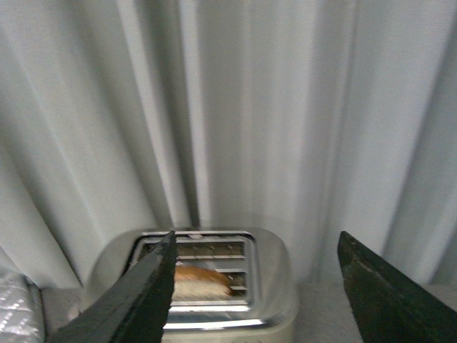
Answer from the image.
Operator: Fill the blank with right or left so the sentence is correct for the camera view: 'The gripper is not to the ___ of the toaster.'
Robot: Right
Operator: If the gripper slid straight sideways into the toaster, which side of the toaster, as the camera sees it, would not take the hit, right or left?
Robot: Right
